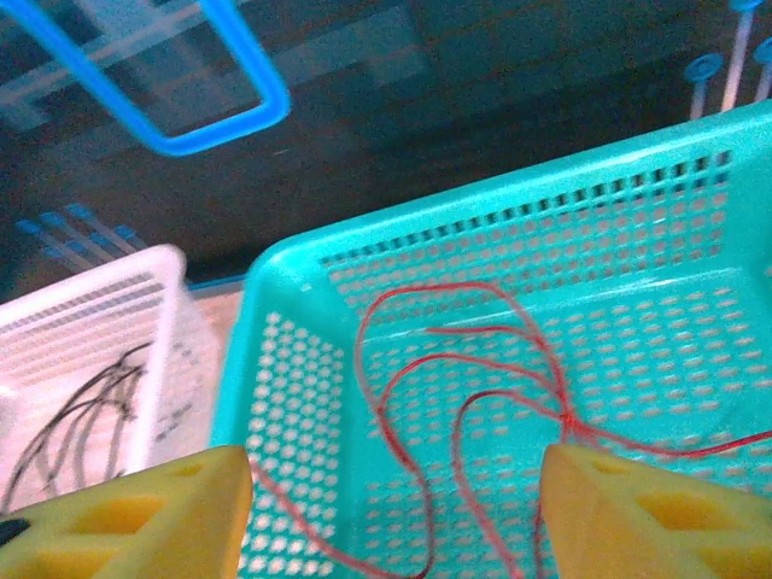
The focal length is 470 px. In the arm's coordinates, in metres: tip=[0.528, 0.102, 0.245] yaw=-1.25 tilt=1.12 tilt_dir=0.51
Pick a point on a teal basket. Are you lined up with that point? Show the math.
Teal basket: pixel (631, 244)
Going straight down, the gripper lands at: (545, 571)
Error right in the picture ≈ 0.093 m
Error up in the picture ≈ 0.173 m
Picture right, in the arm's axes = (cos(yaw), sin(yaw)) = (cos(-1.25), sin(-1.25)) = (0.315, -0.949)
Picture up, in the arm's axes = (-sin(yaw), cos(yaw)) = (0.949, 0.315)
Move = error right * picture right + error up * picture up = 0.093 * (0.315, -0.949) + 0.173 * (0.949, 0.315) = (0.193, -0.034) m
New position = tip + move = (0.528, 0.102) + (0.193, -0.034) = (0.721, 0.068) m
Distance to move = sqrt(0.193^2 + (-0.034)^2) = 0.196 m
Lined up (within 0.02 m)? 0.196 >= 0.02, so no
